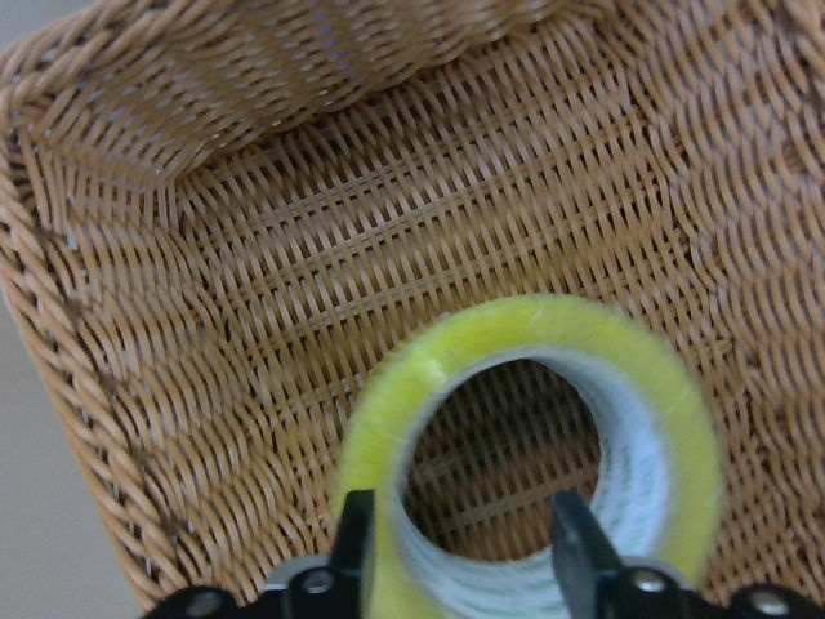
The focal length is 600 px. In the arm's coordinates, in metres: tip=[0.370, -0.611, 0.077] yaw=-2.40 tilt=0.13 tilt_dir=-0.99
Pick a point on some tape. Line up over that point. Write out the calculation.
Tape: at (658, 499)
Spot straight below the gripper: (444, 452)
Offset right in the picture ≈ 0.070 m
Offset up in the picture ≈ -0.008 m
Picture right, in the arm's axes = (cos(yaw), sin(yaw)) = (cos(-2.40), sin(-2.40)) = (-0.737, -0.675)
Picture up, in the arm's axes = (-sin(yaw), cos(yaw)) = (0.675, -0.737)
Move = offset right · picture right + offset up · picture up = 0.070 · (-0.737, -0.675) + (-0.008) · (0.675, -0.737) = (-0.057, -0.041) m
Target = tip + move = (0.370, -0.611) + (-0.057, -0.041) = (0.313, -0.652) m
Distance to move = √((-0.057)² + (-0.041)²) = 0.070 m
Lined up before moving (within 0.02 m)? 0.070 ≥ 0.02, so no
